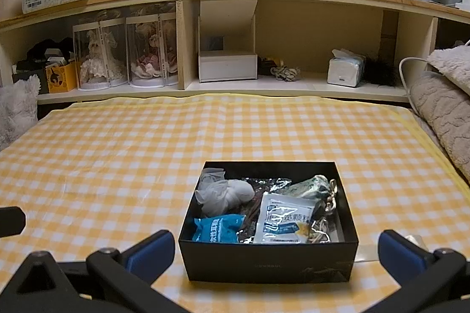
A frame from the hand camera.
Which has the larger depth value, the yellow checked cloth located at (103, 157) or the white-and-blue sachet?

The yellow checked cloth

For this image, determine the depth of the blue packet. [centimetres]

36.0 centimeters

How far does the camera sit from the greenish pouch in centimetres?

42.3 centimeters

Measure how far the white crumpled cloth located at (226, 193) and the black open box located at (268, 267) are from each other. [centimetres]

12.2 centimeters

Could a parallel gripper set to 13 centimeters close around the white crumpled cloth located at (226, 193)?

Yes

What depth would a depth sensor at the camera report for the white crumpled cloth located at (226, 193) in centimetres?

41.4 centimeters

